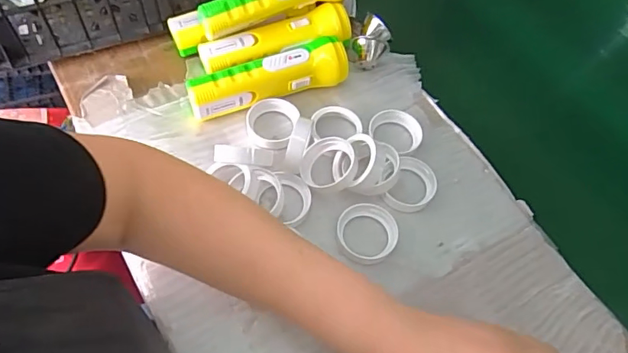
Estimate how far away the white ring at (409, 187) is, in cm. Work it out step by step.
Edges: (420, 160), (399, 212)
Real span ≈ 5.4 cm
Span in the image = √((420 − 399)² + (212 − 160)²) = 56 px
Focal length ≈ 480 px
Distance from the camera = focal length × real span ÷ span in the image = 480 × 5.4 ÷ 56 = 46.3 cm
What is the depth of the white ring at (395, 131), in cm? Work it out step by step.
Edges: (372, 116), (420, 145)
Real span ≈ 5.7 cm
Span in the image = √((420 − 372)² + (145 − 116)²) = 56 px
Distance from the camera = focal length × real span ÷ span in the image = 480 × 5.7 ÷ 56 = 48.9 cm
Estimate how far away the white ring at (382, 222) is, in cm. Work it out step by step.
Edges: (336, 233), (399, 233)
Real span ≈ 5.6 cm
Span in the image = 399 − 336 = 63 px
Distance from the camera = focal length × real span ÷ span in the image = 480 × 5.6 ÷ 63 = 42.7 cm
